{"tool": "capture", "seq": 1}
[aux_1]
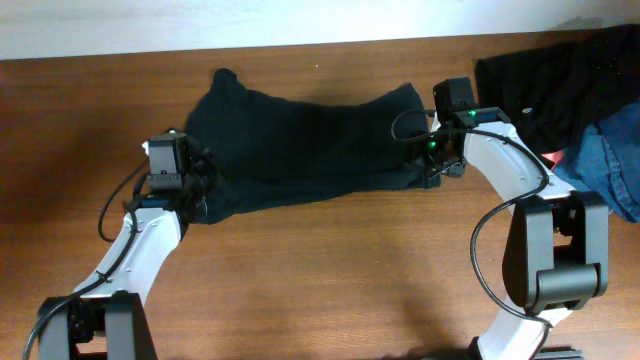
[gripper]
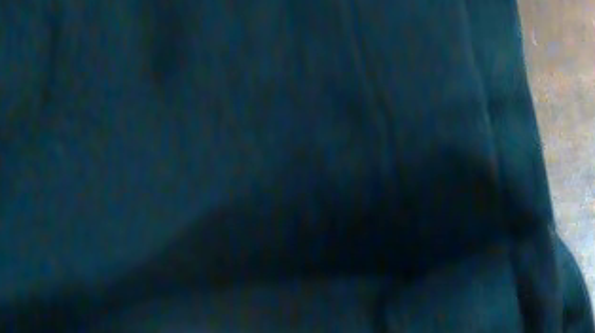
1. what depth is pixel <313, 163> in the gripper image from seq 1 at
0.139 meters.
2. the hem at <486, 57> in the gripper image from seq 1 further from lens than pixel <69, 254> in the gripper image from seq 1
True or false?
False.
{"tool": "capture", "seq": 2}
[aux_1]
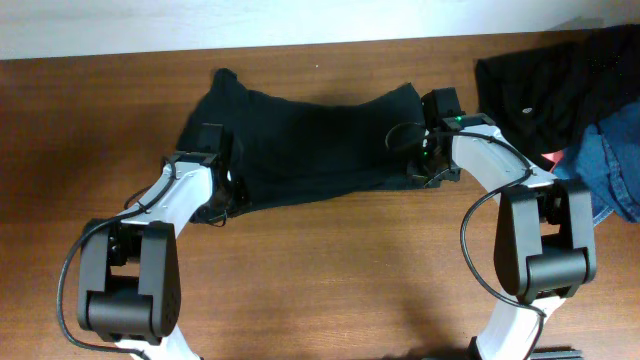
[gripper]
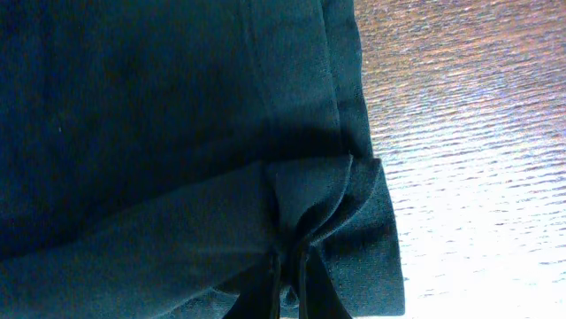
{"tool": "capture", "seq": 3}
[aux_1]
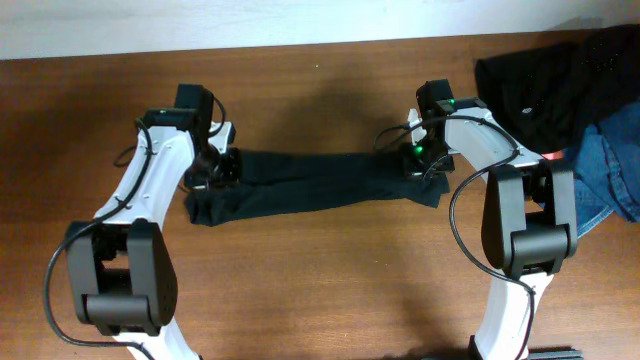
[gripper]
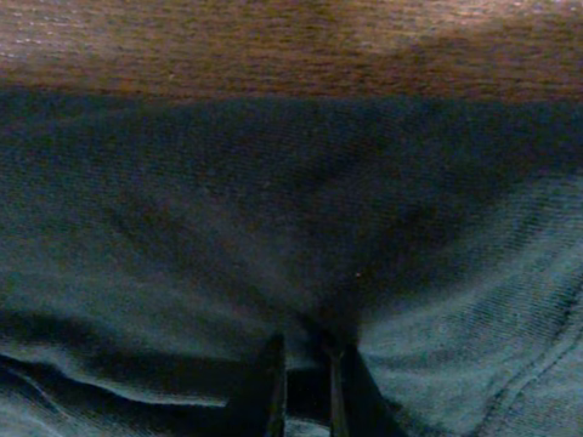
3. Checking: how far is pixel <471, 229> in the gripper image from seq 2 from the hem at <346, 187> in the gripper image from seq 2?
0.052 meters.
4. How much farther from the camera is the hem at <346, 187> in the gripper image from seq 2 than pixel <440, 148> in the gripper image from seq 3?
0.028 meters.
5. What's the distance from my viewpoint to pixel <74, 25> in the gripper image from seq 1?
0.145 meters.
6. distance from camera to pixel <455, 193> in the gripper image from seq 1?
0.129 meters.
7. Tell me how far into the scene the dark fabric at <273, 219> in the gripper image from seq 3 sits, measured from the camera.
0.079 meters.
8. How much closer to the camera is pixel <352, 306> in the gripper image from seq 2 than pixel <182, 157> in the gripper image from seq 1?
0.038 meters.
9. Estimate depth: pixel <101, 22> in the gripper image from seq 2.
0.094 meters.
